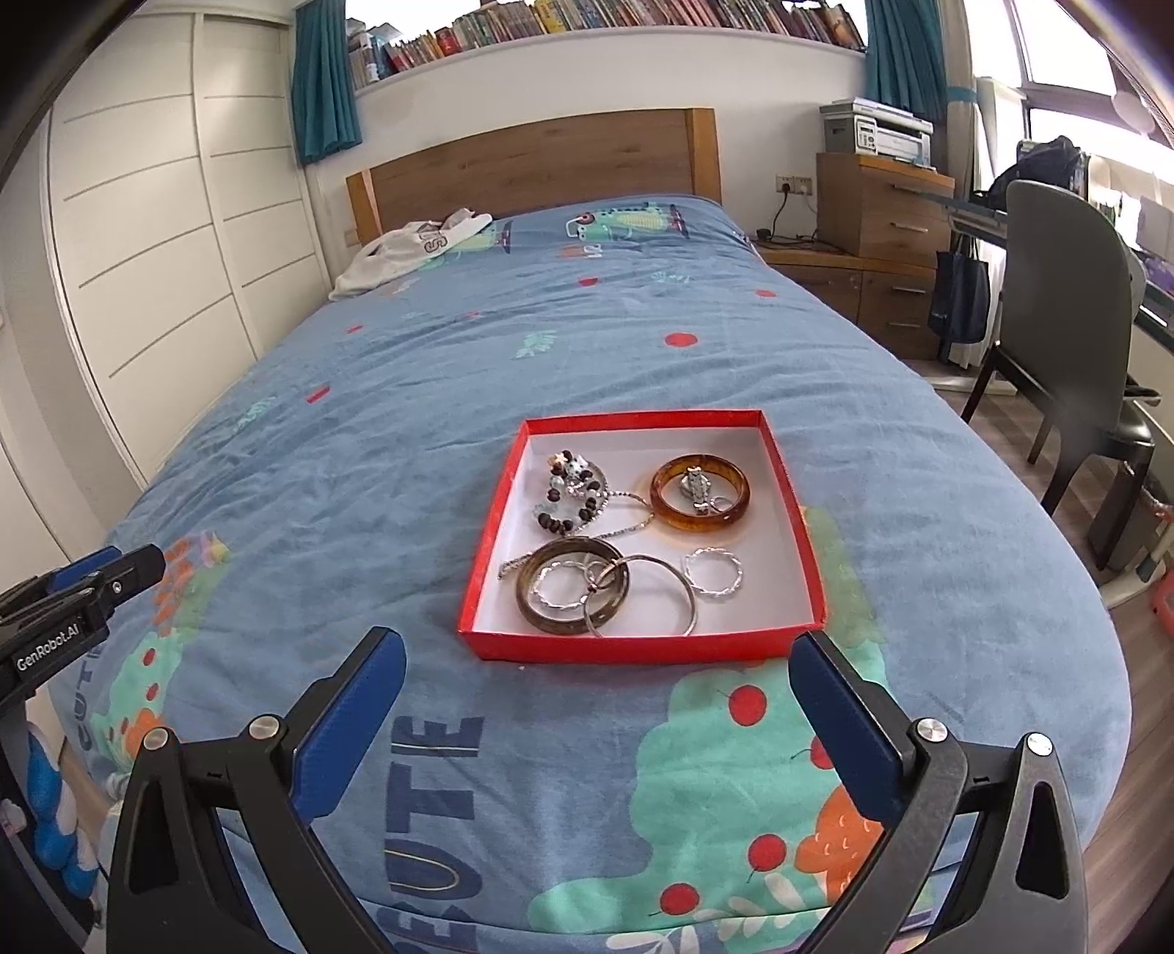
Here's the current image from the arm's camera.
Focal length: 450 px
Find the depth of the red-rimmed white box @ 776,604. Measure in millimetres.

261 mm

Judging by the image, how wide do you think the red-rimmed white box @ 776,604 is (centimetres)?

21.2 cm

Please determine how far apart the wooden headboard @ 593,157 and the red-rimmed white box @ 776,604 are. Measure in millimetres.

1816 mm

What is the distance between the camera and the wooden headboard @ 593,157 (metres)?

1.400 m

